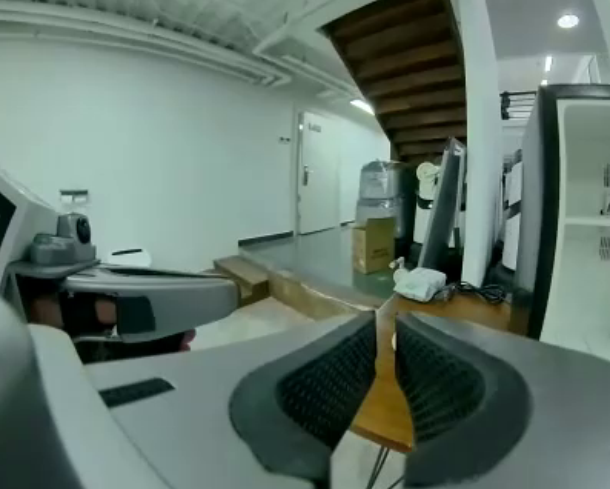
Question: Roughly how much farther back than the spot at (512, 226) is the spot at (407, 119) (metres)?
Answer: 2.24

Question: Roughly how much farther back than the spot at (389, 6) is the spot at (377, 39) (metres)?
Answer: 0.59

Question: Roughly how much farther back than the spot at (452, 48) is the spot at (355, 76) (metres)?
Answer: 1.33

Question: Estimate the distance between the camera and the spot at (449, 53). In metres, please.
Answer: 2.11

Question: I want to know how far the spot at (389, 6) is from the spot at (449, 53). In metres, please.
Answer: 1.10

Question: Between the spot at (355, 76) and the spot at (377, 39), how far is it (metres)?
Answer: 0.83

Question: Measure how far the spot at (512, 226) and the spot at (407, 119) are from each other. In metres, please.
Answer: 3.22

